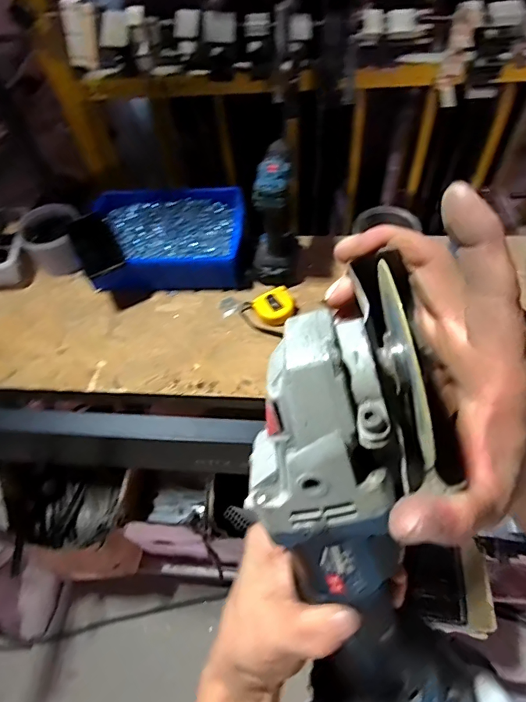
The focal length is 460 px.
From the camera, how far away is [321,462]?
7.82 inches

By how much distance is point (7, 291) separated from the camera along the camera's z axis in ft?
2.96

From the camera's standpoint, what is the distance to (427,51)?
816 mm

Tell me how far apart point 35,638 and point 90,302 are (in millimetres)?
1141

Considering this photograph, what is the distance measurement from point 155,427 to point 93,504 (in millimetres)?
678

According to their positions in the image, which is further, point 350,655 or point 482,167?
point 482,167

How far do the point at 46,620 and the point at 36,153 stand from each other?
1323 millimetres

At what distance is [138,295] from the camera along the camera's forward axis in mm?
877

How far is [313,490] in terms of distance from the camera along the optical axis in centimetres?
20.6

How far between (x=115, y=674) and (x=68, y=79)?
1.52 metres

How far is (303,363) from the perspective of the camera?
18.9 centimetres

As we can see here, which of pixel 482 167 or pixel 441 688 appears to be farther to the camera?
pixel 482 167

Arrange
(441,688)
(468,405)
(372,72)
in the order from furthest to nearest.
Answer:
(372,72) → (441,688) → (468,405)

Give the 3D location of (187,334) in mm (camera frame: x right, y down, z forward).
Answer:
(-135, -30, 821)

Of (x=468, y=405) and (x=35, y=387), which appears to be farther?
(x=35, y=387)

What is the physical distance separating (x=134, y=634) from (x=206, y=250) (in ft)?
3.80

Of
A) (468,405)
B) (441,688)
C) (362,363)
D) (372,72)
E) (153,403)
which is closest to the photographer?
(362,363)

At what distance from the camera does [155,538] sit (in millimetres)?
1130

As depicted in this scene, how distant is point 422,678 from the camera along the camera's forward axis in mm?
300

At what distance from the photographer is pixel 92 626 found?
1.41 meters

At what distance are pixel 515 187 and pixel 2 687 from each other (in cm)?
242.1

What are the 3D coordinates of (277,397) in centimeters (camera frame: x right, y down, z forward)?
(0.6, 2.0, 19.9)

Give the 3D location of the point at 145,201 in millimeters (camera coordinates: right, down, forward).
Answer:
(-241, -307, 937)
